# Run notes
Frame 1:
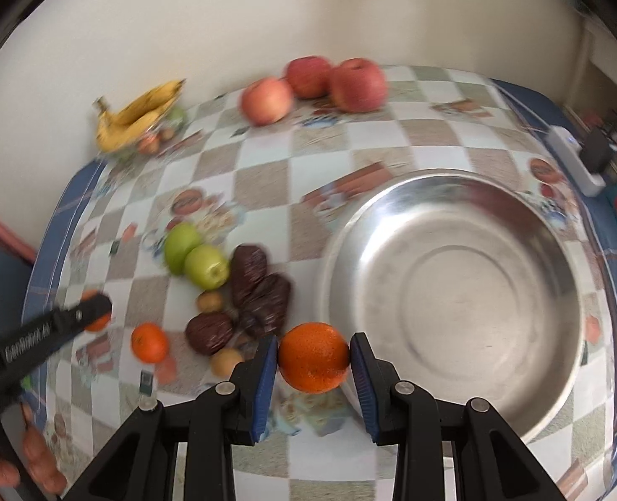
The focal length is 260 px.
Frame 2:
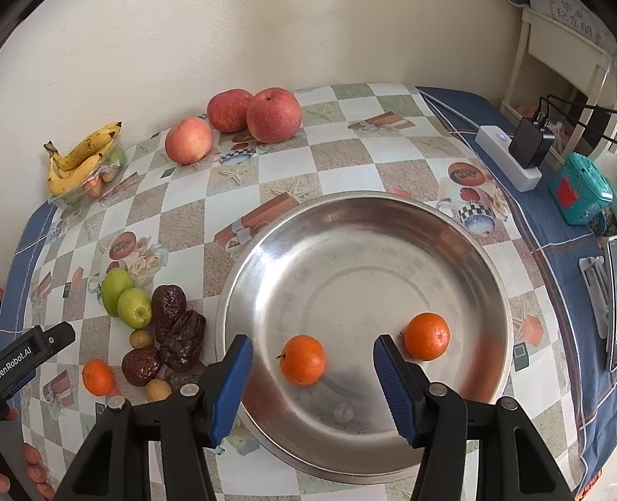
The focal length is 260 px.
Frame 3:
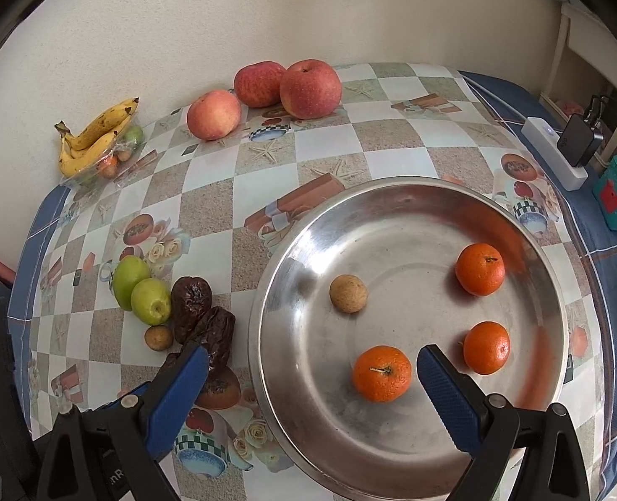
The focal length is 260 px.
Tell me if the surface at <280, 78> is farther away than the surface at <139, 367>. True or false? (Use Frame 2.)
true

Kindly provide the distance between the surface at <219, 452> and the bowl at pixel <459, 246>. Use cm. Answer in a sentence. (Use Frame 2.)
A string stretched from the surface at <219, 452> to the bowl at pixel <459, 246> would measure 27.2 cm.

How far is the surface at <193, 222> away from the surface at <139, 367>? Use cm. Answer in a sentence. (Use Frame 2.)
The distance from the surface at <193, 222> to the surface at <139, 367> is 16.8 cm.

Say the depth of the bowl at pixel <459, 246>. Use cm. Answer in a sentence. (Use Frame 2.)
The bowl at pixel <459, 246> appears at a camera distance of 20.0 cm.

